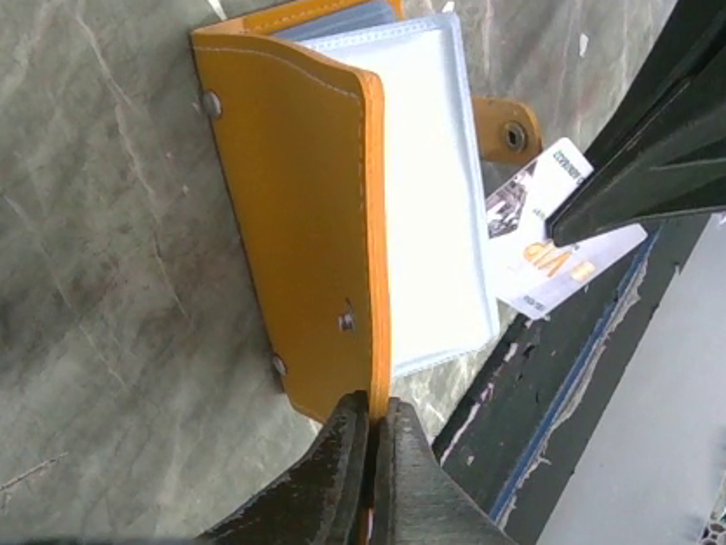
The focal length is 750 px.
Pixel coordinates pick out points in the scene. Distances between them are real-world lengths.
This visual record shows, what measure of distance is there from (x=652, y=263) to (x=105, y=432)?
0.36 metres

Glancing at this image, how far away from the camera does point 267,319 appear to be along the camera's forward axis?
0.21m

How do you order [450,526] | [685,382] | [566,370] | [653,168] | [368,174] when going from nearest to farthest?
[450,526]
[368,174]
[653,168]
[566,370]
[685,382]

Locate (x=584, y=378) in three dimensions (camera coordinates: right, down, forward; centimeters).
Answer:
(11.8, 5.7, 39.1)

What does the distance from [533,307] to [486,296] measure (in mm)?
73

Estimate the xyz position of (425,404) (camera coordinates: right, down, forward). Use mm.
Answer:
(24, 51, 286)

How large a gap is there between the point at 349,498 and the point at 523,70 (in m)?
0.24

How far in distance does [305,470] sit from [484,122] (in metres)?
0.17

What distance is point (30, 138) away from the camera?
0.514 ft

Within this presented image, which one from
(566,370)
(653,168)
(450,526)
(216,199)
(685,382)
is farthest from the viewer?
(685,382)

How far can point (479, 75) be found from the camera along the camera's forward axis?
276 mm

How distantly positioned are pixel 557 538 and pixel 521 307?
19.1cm

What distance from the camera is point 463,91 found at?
0.652 ft

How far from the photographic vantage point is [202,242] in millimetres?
193

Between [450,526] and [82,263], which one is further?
[82,263]

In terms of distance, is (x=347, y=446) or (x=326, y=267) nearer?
(x=347, y=446)

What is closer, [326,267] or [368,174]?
[368,174]

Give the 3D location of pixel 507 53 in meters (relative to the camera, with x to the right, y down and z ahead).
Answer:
(0.055, -0.083, 0.289)

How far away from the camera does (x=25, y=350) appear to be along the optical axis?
0.16 metres

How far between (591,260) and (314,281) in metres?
0.14

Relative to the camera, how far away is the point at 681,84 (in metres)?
0.22

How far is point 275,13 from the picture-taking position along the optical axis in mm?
197

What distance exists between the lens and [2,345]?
158mm
